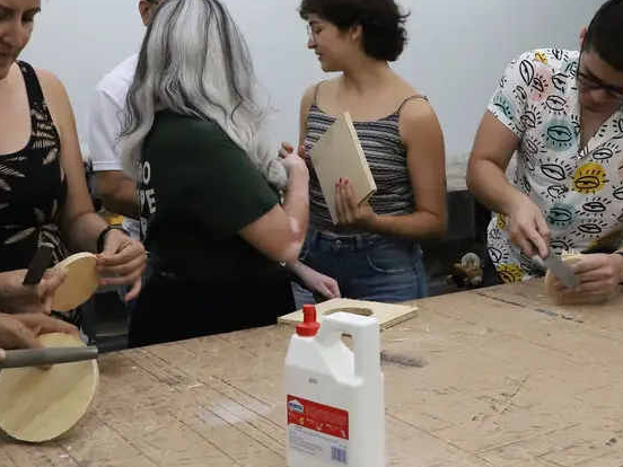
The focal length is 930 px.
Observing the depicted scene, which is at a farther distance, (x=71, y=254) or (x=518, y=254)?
(x=518, y=254)

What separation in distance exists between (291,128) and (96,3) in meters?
1.25

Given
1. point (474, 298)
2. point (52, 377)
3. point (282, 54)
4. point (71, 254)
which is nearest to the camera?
point (52, 377)

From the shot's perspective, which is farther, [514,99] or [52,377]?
[514,99]

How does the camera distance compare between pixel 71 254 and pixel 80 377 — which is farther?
pixel 71 254

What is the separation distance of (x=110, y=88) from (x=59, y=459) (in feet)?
6.27

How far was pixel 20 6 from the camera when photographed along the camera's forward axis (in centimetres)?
165

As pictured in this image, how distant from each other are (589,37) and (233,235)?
3.26ft

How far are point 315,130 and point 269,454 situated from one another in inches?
55.1

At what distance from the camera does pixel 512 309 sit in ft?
6.94

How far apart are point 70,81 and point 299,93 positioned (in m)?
1.23

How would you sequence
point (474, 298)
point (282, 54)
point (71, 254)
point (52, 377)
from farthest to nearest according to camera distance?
point (282, 54) → point (474, 298) → point (71, 254) → point (52, 377)

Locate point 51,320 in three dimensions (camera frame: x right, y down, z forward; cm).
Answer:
(-42, 14, 154)

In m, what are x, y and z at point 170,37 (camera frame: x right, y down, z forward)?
(-0.28, -0.40, 1.85)

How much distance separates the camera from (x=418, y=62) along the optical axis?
5449 millimetres

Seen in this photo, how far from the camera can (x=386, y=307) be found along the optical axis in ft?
6.75

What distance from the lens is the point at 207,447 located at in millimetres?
1384

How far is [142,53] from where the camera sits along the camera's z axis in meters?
1.90

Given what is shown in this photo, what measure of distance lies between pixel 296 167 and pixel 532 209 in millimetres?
564

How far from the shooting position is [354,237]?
96.5 inches

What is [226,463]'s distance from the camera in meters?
1.33

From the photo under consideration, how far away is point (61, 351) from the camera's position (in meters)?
1.36

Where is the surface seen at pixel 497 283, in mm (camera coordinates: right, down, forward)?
(527, 139, 2647)
